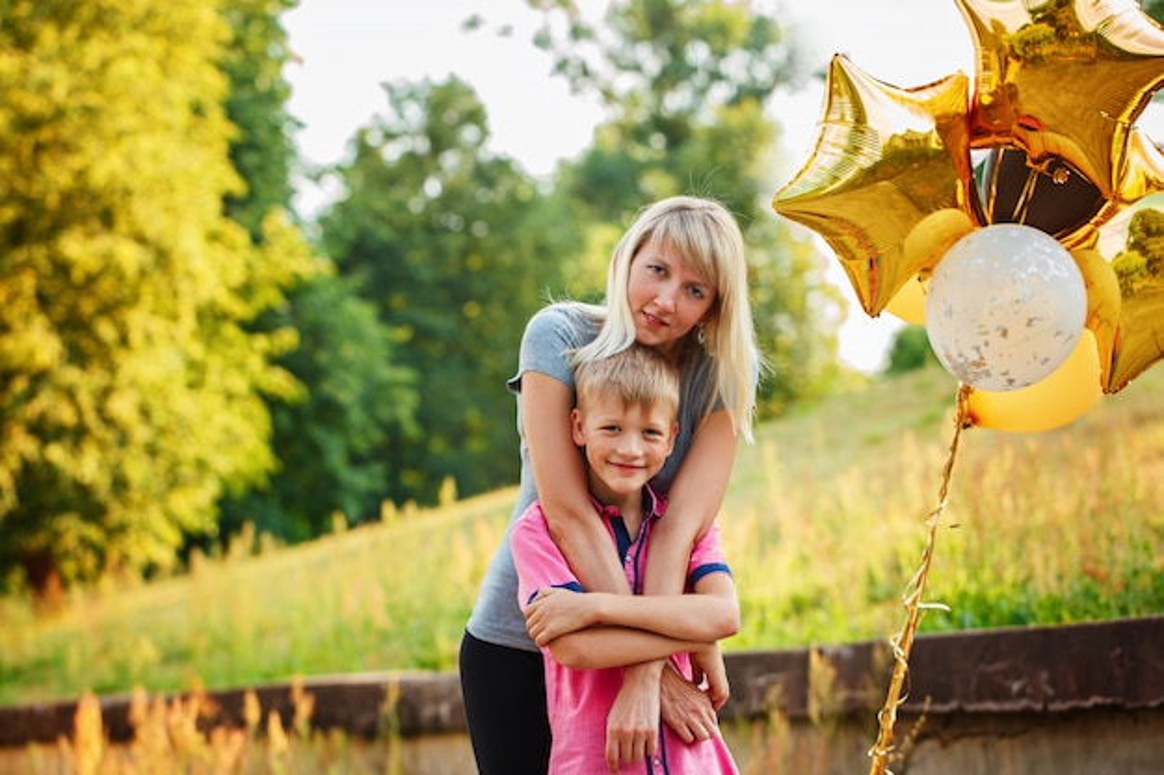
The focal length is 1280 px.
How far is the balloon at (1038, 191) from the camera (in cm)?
260.5
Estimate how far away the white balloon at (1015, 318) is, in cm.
236.5
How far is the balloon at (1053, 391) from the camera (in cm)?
282.8
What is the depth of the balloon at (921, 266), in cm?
247.9
